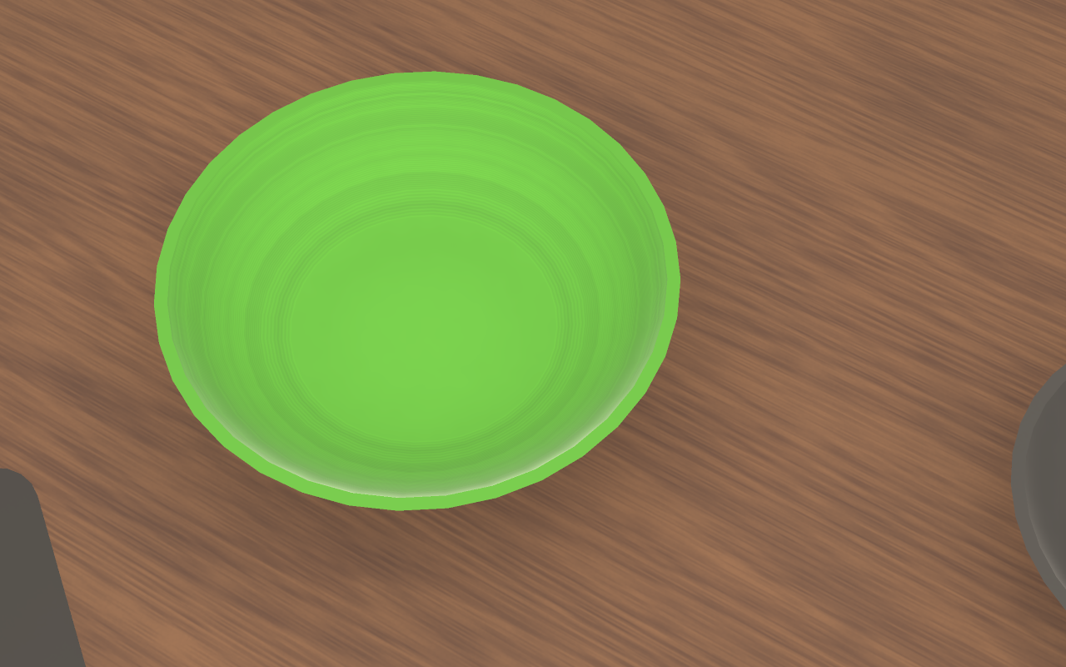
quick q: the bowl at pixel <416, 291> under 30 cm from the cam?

no

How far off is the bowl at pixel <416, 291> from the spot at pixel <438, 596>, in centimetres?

~7.8 cm

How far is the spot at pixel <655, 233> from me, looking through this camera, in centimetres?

~38.7 cm

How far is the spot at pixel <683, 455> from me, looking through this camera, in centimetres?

~38.5 cm

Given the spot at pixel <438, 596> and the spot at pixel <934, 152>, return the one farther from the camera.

the spot at pixel <934, 152>

